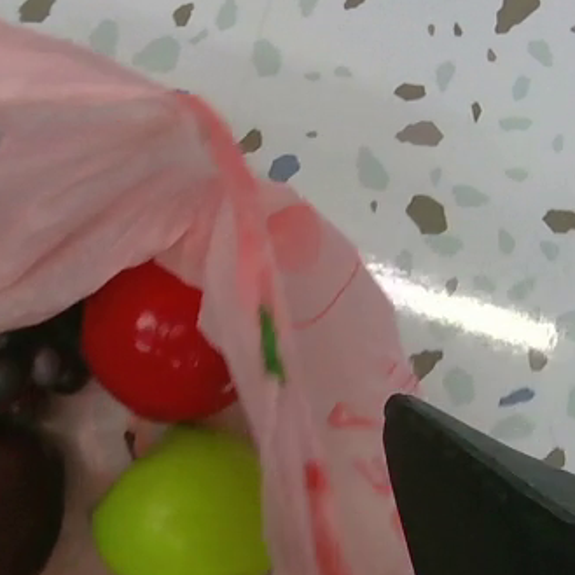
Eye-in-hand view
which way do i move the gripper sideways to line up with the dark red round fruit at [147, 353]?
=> left
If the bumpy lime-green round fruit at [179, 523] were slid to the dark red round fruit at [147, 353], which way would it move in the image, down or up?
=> up
